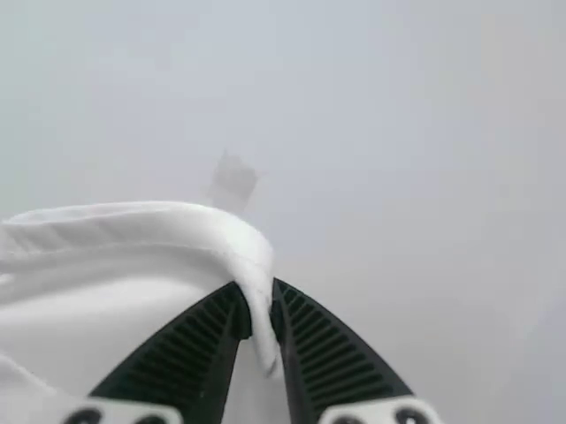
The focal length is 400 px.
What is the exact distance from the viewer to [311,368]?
9.0 cm

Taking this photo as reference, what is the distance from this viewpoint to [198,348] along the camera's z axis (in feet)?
0.315

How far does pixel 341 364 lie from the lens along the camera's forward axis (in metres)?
0.090

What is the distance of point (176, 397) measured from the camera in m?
0.082

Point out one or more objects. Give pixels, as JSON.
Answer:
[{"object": "white shirt", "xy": [133, 264]}]

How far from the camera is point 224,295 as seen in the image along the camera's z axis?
0.117 metres

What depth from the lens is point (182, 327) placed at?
0.100 meters

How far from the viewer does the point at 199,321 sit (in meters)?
0.104
